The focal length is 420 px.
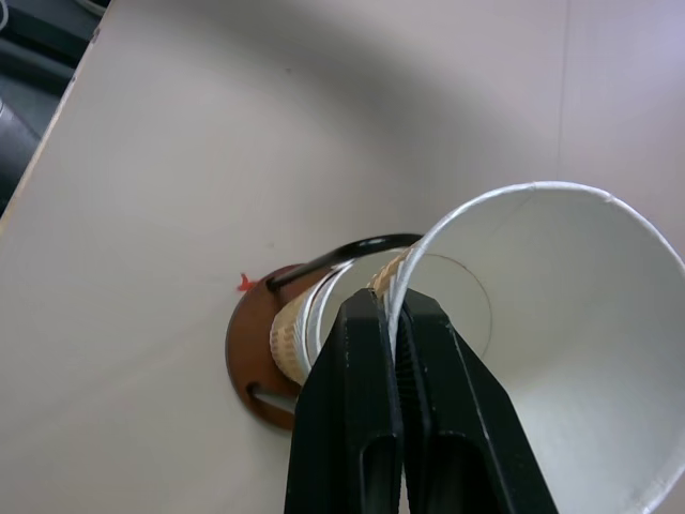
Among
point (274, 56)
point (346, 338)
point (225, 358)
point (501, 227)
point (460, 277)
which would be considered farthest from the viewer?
point (274, 56)

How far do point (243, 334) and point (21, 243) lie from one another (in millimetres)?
128

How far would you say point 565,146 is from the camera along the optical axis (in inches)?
17.56

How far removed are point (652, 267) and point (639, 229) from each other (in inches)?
0.44

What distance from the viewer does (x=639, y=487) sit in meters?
0.089

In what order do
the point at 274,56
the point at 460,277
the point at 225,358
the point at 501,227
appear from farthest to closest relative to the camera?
the point at 274,56 > the point at 225,358 > the point at 460,277 > the point at 501,227

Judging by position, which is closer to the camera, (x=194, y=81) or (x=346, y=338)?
(x=346, y=338)

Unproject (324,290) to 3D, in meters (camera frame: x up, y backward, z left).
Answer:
(-0.015, -0.190, 0.006)

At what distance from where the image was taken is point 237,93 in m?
0.290

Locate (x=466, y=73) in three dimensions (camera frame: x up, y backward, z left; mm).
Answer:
(175, -398, -121)

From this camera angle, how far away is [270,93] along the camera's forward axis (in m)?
0.300

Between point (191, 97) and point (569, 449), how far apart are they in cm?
27.6

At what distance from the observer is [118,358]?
23.0cm

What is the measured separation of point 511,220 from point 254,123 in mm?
231

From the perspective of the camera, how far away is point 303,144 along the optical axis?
30.4cm

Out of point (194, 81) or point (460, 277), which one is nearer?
point (460, 277)

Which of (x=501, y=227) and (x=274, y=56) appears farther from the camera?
(x=274, y=56)

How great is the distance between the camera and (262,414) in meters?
0.253

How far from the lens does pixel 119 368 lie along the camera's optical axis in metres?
0.229

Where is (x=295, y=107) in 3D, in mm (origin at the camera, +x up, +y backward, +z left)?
(109, -307, 31)

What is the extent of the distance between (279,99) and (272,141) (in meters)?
0.035

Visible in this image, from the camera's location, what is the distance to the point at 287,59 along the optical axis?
0.311 m

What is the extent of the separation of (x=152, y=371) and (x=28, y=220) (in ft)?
0.345
